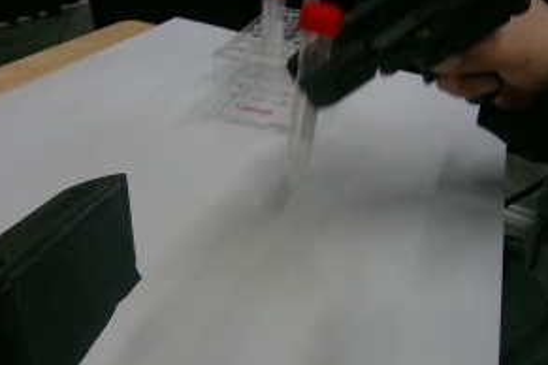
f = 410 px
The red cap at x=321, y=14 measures 0.019 m across.
